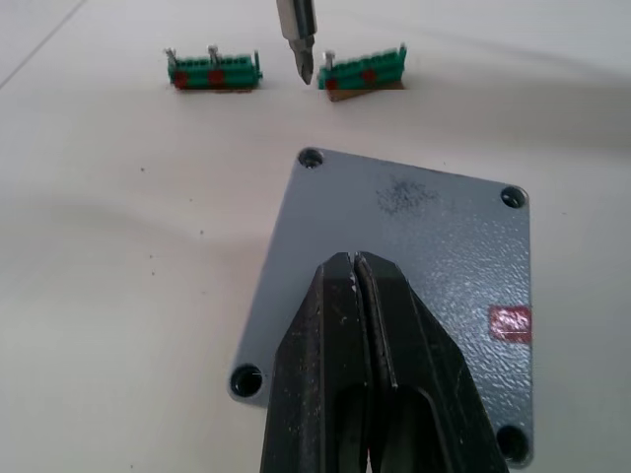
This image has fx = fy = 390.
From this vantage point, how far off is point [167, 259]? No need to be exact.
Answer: 0.17 m
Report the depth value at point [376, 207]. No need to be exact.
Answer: 0.11 m
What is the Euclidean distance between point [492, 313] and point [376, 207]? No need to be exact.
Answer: 0.04 m
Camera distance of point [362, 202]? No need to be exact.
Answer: 0.11 m
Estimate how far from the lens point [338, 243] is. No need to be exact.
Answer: 0.10 m
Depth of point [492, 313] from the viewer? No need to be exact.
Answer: 0.10 m
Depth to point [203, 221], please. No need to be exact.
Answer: 0.18 m
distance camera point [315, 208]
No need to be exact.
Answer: 0.11 m
